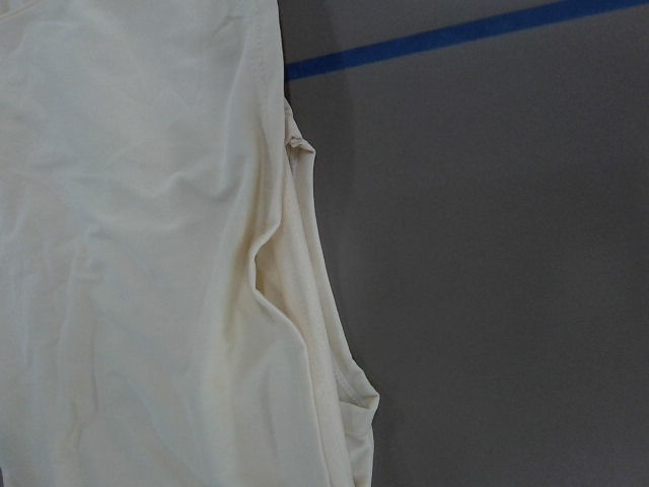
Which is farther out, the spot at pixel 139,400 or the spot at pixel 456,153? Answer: The spot at pixel 139,400.
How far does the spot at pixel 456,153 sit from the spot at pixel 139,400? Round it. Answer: 10 in.
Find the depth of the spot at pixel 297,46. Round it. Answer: 11 in.
